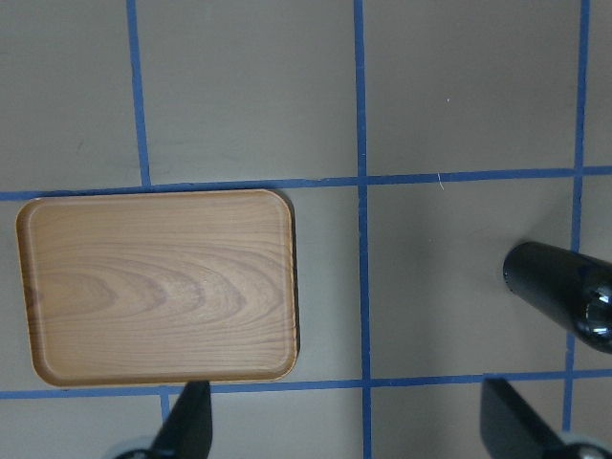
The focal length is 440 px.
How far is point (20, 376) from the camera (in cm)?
52.6
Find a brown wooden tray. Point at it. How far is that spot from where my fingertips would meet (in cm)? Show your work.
Where the fingertips would meet: pixel (342, 390), depth ~ 16.0 cm
Brown wooden tray: pixel (166, 287), depth ~ 51.1 cm
Forward = object depth - fingertip depth = 51.1 - 16.0 = 35.1 cm
Right of the fingertips ~ -17.6 cm
Down from the fingertips ~ 0.7 cm
Total distance = sqrt(forward**2 + right**2 + down**2) = sqrt(35.1**2 + (-17.6)**2 + 0.7**2) = 39.3 cm
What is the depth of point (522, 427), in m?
0.12
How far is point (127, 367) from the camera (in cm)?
52.5
